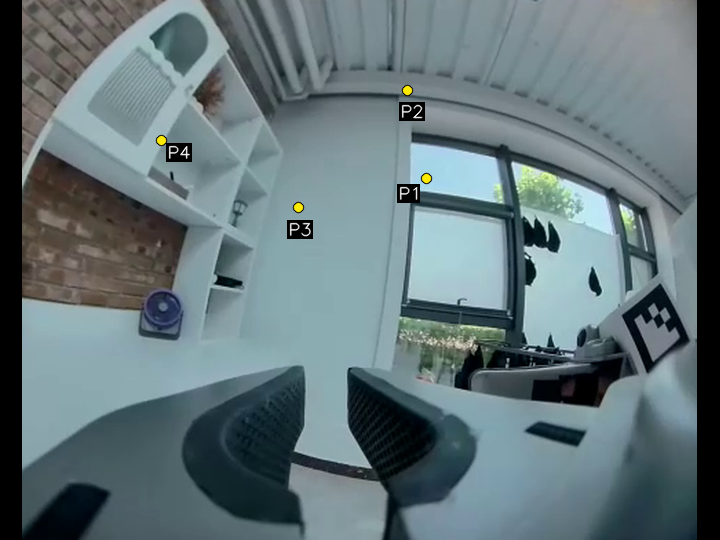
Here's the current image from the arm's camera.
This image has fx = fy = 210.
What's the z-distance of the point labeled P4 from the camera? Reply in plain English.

Looks like 37 cm.

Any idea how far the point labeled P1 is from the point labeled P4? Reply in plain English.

They're about 175 cm apart.

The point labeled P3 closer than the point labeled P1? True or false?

true

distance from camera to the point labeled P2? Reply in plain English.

Somewhere near 136 cm.

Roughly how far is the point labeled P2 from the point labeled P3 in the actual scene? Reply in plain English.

Around 133 cm, point to point.

